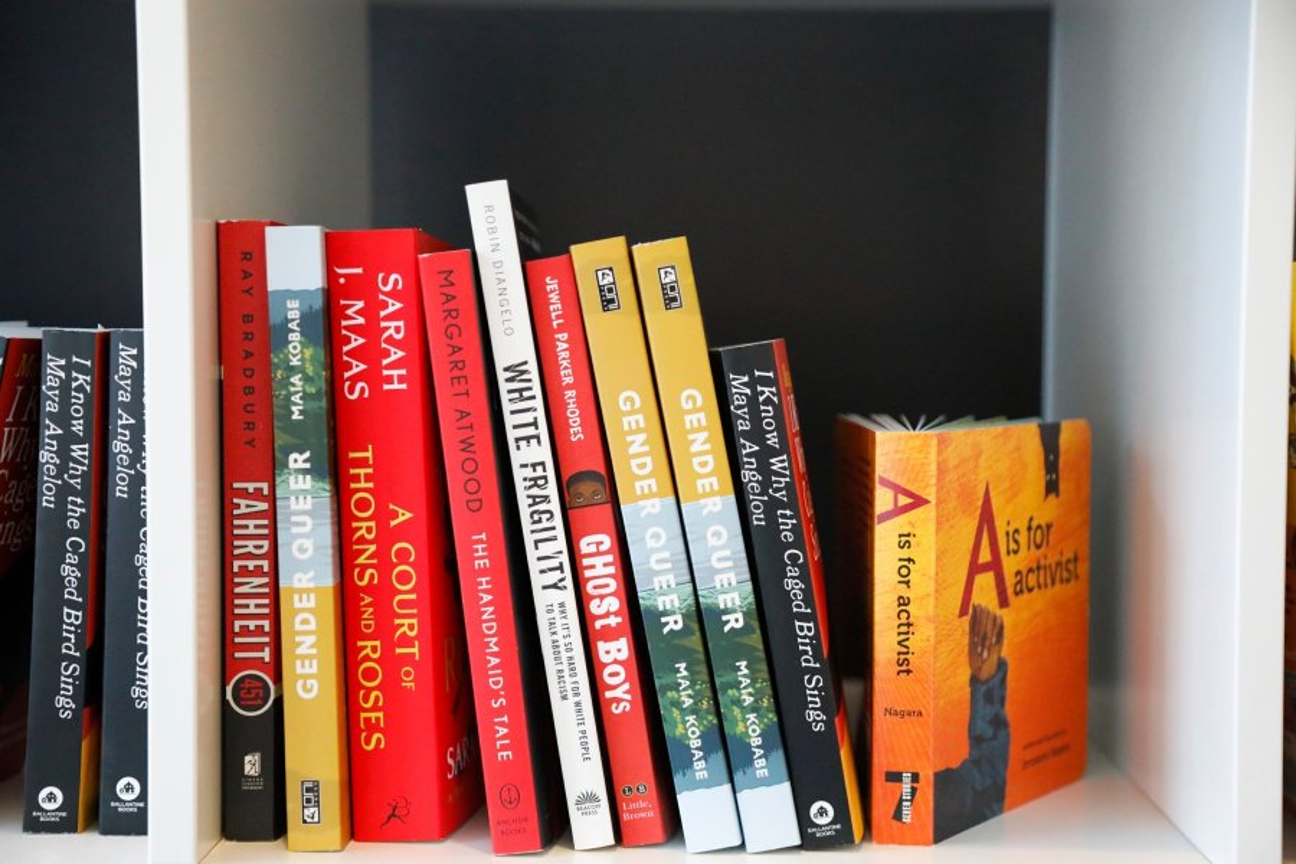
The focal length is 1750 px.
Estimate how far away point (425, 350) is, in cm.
59.6
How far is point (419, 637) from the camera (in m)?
0.60
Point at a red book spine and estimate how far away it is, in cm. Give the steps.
Position in the image: (251, 542)
Endpoints: (242, 222), (251, 840)
Size in the image = √((251 − 242)² + (840 − 222)²) = 618 px
Actual size ≈ 21.0 cm
Depth = focal length × actual size ÷ size in the image = 1750 × 21.0 ÷ 618 = 59.5 cm
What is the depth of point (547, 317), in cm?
59.5
